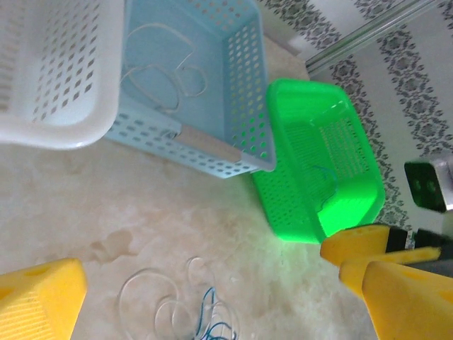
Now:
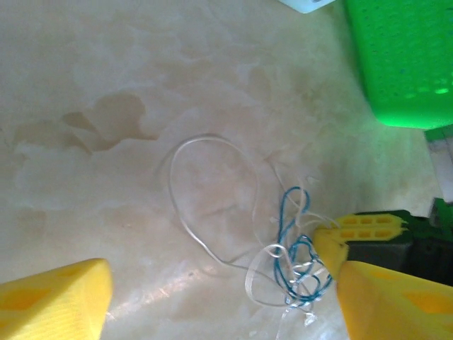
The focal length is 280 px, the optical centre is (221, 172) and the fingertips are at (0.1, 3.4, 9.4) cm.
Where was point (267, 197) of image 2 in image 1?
[203, 292]
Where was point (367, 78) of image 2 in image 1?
[268, 213]
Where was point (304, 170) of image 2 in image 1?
[228, 273]
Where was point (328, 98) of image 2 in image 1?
[242, 226]
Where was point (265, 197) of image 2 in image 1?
[201, 292]
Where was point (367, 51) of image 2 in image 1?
[264, 197]
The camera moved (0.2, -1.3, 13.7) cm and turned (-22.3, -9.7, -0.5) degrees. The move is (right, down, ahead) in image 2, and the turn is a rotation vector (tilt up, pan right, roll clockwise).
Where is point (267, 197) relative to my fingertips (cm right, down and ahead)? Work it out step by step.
In image 1: (203, 292)
Lens distortion: small
With the camera's turn undone = (203, 292) rotated by (22.3, 9.7, 0.5) degrees = (250, 176)
Disparity in y = 176 - 197 = -21 px
Pixels from centre = 176 - 172 = 4 px
Depth = (focal length * move down - pixels from centre * move ahead) / disparity = (280 * (-1.3) - 4 * 13.7) / (-21) = (-364 - 54.8) / (-21) = -418.8 / (-21) = 19.9 cm
Right of the camera = (x - centre x) * depth / focal length = (267 - 221) * 19.9 / 280 = 3.3 cm
Down from the camera = (y - centre y) * depth / focal length = (197 - 172) * 19.9 / 280 = 1.8 cm
Offset = (right, down, depth) - fingertips = (3.3, 1.8, 19.9) - (0.1, 3.4, 9.4) = (3.2, -1.6, 10.5) cm
Between the fingers? no
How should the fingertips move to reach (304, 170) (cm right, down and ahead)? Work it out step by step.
In image 1: (228, 273)
Lens distortion: small
With the camera's turn undone = (228, 273) rotated by (22.3, 9.7, 0.5) degrees = (274, 161)
Disparity in x = 274 - 304 = -30 px
Pixels from centre = 274 - 221 = 53 px
Depth = (focal length * move right - pixels from centre * move ahead) / disparity = (280 * 0.2 - 53 * 13.7) / (-30) = (56 - 726.1) / (-30) = -670.1 / (-30) = 22.3 cm
Right of the camera = (x - centre x) * depth / focal length = (304 - 221) * 22.3 / 280 = 6.6 cm
Down from the camera = (y - centre y) * depth / focal length = (170 - 172) * 22.3 / 280 = -0.2 cm
Offset = (right, down, depth) - fingertips = (6.6, -0.2, 22.3) - (0.1, 3.4, 9.4) = (6.5, -3.6, 12.9) cm
Between the fingers? no
